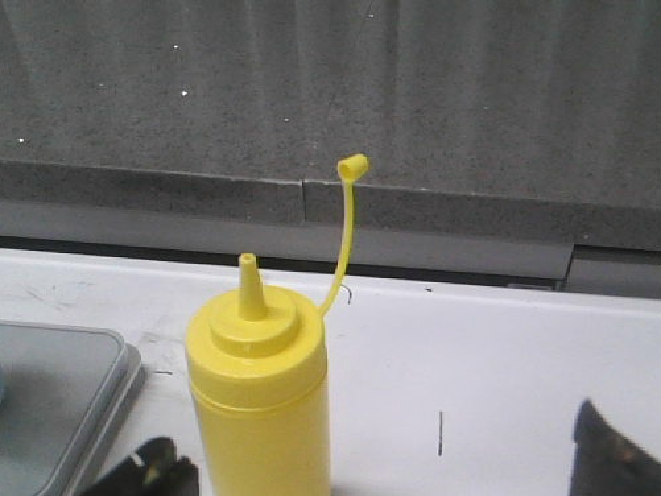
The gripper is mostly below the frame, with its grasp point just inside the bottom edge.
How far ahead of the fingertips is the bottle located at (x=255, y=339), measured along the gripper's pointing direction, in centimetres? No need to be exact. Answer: approx. 14 cm
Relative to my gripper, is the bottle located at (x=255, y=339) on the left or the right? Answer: left
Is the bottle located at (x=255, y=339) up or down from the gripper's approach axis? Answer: down
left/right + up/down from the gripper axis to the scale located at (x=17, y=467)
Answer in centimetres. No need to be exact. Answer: left: 20 cm and down: 15 cm
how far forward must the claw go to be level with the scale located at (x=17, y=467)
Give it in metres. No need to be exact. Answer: approx. 0.21 m
